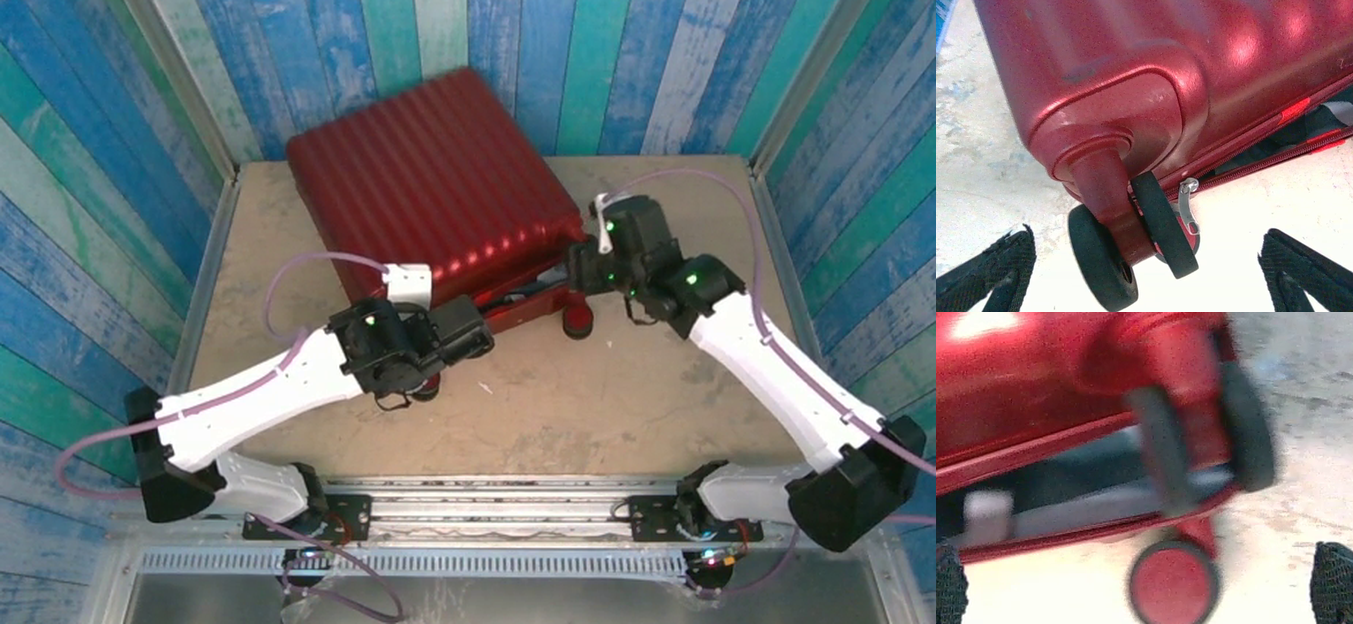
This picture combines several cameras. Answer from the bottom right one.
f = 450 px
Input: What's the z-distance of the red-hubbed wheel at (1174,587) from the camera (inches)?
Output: 10.5
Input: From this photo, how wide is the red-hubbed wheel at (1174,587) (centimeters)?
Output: 5.5
